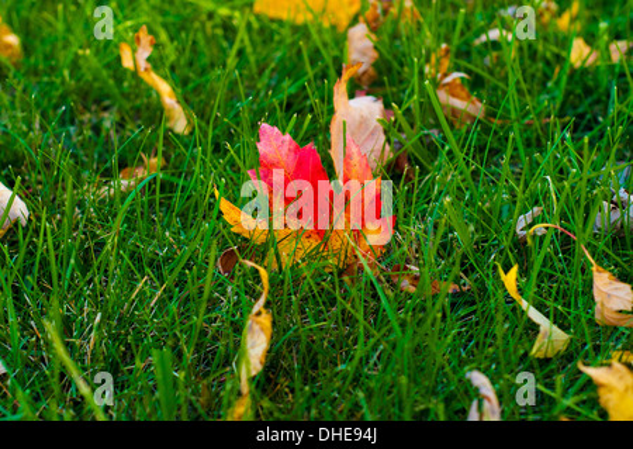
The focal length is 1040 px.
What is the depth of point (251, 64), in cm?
62.3
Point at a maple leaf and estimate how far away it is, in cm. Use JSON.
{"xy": [327, 211], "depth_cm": 48.3}
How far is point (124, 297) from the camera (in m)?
0.473
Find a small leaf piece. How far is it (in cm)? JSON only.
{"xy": [253, 344], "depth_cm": 42.9}
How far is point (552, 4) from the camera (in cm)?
66.9
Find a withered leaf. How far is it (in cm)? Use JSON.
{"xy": [357, 124], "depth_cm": 53.8}
